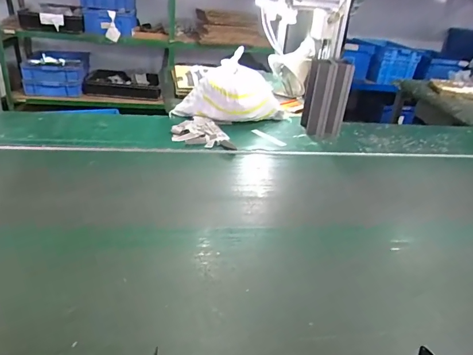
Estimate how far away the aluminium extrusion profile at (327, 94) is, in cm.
128.5
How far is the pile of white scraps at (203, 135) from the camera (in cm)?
121.9
